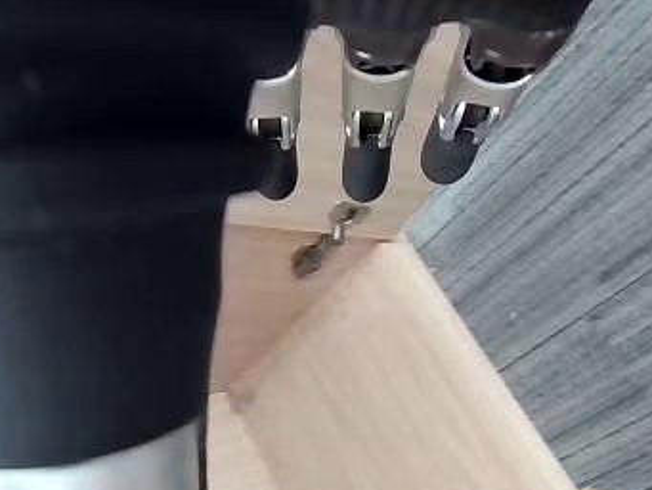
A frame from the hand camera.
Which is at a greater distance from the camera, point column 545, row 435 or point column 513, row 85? Point column 545, row 435
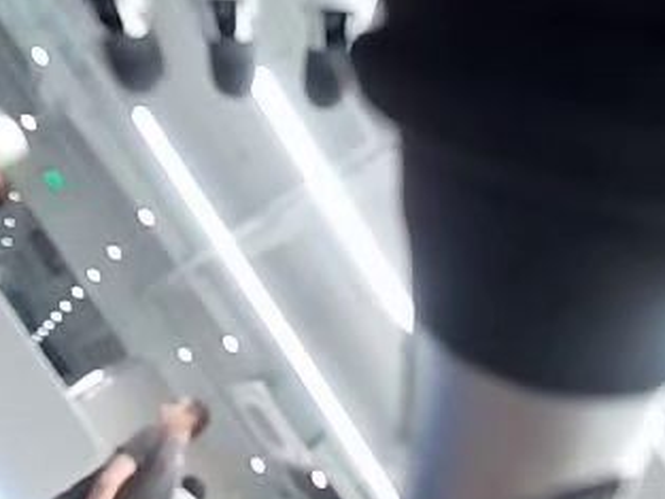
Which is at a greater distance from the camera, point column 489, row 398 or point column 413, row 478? Point column 413, row 478
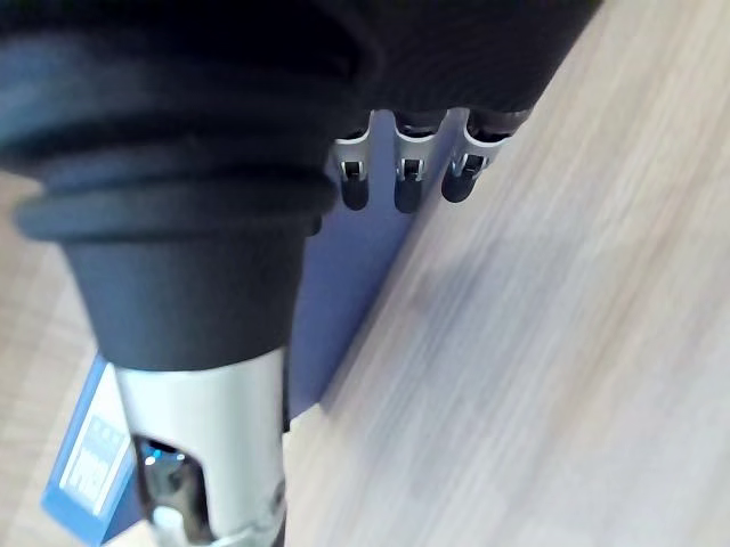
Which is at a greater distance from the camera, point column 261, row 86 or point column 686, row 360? Point column 686, row 360
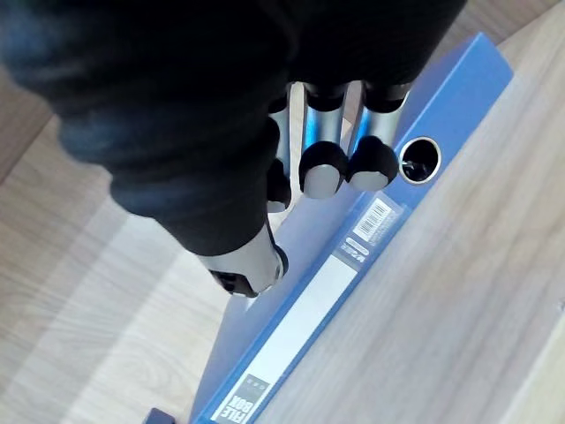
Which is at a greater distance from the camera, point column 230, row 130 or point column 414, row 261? Point column 414, row 261
